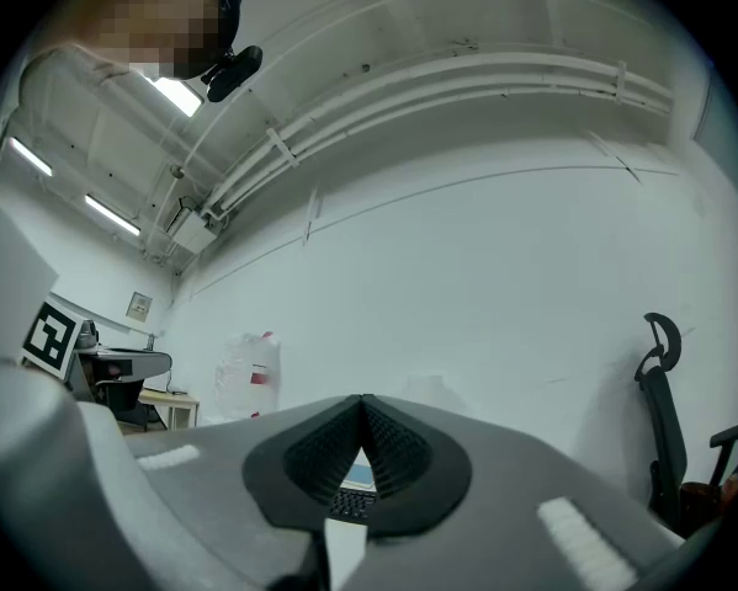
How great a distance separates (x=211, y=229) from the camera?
213.6cm

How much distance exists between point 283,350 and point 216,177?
2802 millimetres

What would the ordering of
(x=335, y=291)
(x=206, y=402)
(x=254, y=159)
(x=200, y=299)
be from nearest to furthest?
(x=335, y=291), (x=206, y=402), (x=254, y=159), (x=200, y=299)

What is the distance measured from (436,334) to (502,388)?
31.7cm

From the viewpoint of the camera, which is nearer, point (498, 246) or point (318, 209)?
point (498, 246)

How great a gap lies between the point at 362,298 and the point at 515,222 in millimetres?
862

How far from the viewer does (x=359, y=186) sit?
4.825 feet

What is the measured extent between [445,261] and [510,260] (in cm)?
29.4

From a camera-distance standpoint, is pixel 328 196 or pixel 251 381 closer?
pixel 251 381

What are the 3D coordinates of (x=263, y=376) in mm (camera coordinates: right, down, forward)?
(-583, 444, 892)

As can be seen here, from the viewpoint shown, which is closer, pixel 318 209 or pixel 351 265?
pixel 351 265

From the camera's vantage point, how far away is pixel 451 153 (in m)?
1.207

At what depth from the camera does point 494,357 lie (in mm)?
593

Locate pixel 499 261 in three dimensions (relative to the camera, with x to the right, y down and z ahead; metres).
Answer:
(0.573, -0.151, 0.723)

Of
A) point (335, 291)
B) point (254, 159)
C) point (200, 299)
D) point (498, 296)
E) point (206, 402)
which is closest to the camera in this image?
point (498, 296)

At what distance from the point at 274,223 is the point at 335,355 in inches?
67.82

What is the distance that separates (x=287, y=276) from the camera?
1.284 metres

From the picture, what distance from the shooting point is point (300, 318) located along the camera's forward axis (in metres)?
1.062

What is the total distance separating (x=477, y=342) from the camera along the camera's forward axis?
639 mm

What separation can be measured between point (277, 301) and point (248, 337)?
38.8cm

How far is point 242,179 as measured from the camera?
1.566 m

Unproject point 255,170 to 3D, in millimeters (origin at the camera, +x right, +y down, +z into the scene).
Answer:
(-1146, -1291, 1526)

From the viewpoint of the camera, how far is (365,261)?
1.030 metres
